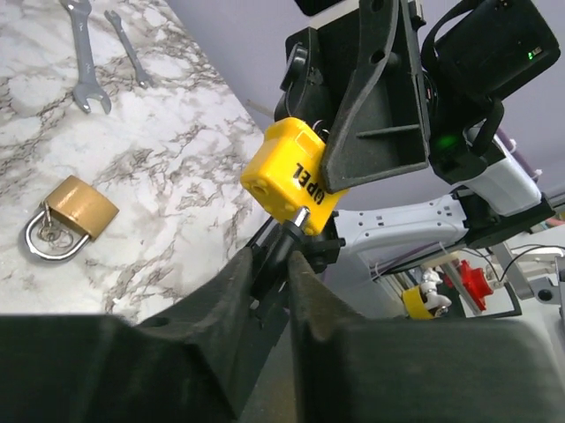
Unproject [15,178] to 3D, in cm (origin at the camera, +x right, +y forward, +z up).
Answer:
(-28.6, 36.3, 4.0)

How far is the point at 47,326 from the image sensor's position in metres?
0.03

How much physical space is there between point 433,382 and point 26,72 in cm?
54.7

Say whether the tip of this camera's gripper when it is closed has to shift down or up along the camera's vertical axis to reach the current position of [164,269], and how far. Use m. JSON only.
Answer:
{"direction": "down", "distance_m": 0.051}

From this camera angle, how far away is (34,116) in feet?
1.33

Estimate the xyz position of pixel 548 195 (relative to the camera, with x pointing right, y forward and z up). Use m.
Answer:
(0.495, 0.641, 0.039)

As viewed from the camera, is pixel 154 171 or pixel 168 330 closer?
pixel 168 330

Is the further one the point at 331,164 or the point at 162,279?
the point at 162,279

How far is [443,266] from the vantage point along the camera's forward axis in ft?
4.24

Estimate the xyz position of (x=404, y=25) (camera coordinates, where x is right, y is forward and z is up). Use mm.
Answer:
(65, 185, 103)

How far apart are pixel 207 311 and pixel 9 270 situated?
346mm

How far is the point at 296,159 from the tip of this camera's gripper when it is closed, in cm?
4.5

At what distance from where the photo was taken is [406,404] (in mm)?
30

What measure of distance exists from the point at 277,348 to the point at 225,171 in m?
0.31

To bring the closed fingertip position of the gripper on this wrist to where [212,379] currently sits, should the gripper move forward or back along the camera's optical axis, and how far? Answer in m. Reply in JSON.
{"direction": "back", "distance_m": 0.079}

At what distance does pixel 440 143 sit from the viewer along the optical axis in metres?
0.30

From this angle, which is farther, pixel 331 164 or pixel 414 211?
pixel 414 211

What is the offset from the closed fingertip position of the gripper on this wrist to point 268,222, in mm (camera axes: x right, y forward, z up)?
(-23, 483, 6)

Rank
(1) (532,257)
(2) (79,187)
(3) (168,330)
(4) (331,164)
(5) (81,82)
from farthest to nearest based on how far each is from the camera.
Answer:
(1) (532,257)
(5) (81,82)
(2) (79,187)
(4) (331,164)
(3) (168,330)

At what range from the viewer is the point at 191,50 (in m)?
0.70

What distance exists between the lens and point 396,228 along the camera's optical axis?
502 millimetres

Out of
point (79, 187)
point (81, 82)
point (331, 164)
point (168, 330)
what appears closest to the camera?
point (168, 330)

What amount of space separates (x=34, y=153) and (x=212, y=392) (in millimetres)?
431

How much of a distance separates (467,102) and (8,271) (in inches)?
17.16

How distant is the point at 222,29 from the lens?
2.363 ft

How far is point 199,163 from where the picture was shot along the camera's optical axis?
57.7 centimetres

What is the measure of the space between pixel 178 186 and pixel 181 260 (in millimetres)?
119
